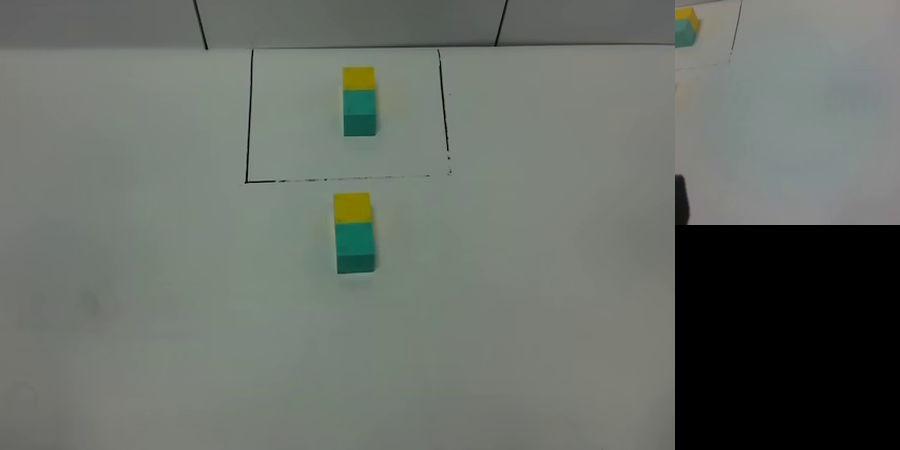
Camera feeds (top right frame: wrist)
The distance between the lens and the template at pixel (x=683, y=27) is 23.0 inches.
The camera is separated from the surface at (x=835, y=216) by 13.5 inches.
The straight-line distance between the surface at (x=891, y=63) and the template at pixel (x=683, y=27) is 16.1 inches.
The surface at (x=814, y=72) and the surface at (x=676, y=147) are 10.2 inches apart.
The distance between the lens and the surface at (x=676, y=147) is 17.4 inches.
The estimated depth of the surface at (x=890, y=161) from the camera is 14.9 inches.
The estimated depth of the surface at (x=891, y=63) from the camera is 19.2 inches.
